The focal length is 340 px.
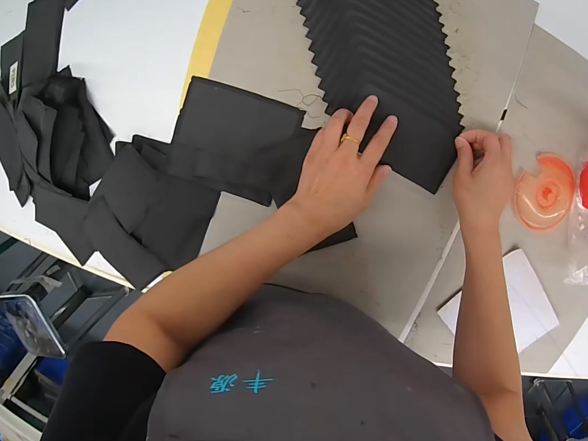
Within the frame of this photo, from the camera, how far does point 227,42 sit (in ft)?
1.221

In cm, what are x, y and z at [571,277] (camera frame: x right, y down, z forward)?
(41.2, 8.2, 38.2)

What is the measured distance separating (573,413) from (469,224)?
7.482 ft

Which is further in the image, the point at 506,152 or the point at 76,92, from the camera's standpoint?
the point at 76,92

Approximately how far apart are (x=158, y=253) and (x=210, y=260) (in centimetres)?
18.1

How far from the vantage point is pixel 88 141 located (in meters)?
0.423

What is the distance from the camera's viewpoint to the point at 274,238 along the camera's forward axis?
1.114ft

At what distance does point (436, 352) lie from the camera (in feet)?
1.626

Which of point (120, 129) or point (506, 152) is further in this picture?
point (120, 129)

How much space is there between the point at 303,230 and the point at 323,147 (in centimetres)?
9.1

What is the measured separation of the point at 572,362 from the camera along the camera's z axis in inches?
19.61

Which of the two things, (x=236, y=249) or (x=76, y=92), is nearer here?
(x=236, y=249)

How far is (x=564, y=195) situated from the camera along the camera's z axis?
1.242ft

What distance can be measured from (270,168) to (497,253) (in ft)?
0.950

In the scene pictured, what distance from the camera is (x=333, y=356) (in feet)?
0.739

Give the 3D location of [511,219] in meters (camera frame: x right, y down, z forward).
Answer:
(0.304, -0.005, 0.410)

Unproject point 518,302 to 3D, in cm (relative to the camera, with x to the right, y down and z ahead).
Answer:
(35.6, 12.9, 45.0)

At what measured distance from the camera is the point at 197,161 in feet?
1.391

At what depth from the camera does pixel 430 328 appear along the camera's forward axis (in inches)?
19.00

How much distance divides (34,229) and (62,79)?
0.885ft

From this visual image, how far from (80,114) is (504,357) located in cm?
62.1
